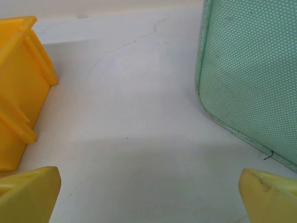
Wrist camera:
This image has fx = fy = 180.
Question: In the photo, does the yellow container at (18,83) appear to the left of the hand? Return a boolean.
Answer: true

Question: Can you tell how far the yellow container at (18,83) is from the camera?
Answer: roughly 17.6 centimetres

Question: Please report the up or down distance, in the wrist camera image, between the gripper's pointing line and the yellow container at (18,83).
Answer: up: 1.7 centimetres

